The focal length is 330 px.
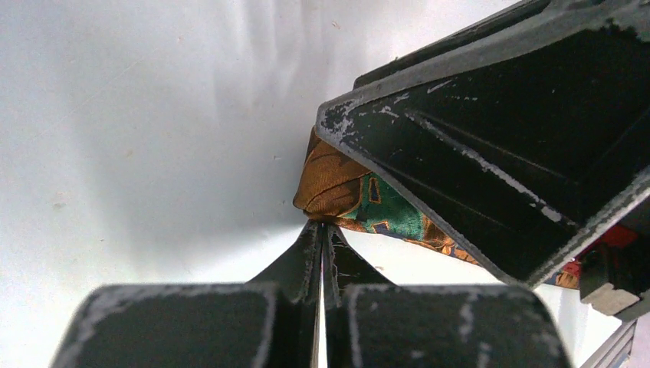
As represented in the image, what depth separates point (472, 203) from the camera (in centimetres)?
9.1

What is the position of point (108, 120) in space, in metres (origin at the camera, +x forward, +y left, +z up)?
(0.105, 0.070, 0.021)

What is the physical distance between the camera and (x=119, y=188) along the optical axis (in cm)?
10.9

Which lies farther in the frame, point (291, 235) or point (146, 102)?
point (291, 235)

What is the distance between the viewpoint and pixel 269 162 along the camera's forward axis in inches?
5.46

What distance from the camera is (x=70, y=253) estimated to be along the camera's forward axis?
0.10 m

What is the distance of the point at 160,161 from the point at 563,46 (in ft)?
0.39

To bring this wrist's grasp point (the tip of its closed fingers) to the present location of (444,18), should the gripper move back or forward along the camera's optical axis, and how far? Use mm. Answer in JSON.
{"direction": "forward", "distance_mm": 40}

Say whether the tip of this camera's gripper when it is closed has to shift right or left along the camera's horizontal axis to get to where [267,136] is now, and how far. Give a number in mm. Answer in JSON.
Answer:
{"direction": "left", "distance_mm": 22}

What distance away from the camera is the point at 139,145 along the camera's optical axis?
0.11 m

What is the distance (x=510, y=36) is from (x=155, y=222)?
0.12m

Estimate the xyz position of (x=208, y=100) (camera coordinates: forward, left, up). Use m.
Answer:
(0.122, 0.044, 0.031)

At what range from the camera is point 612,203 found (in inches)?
2.48

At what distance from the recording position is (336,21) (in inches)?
5.84

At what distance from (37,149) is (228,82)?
0.06 metres

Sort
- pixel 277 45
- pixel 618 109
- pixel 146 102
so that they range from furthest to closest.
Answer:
pixel 277 45
pixel 146 102
pixel 618 109

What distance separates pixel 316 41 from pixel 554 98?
0.10 meters

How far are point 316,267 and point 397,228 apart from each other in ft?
0.17

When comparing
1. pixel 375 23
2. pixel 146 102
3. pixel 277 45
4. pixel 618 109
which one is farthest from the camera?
pixel 375 23

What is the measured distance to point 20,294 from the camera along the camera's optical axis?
0.323 feet

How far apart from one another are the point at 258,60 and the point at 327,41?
0.04 metres

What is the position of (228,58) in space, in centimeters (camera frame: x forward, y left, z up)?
(12.3, 3.7, 4.7)

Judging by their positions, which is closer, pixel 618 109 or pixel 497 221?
pixel 618 109

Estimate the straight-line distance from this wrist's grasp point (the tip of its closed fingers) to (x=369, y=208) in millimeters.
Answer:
33

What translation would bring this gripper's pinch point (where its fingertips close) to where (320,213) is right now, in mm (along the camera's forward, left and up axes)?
(-24, 0, 7)

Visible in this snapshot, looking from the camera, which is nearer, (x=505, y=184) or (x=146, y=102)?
(x=505, y=184)

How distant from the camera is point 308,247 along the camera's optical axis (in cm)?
10.3
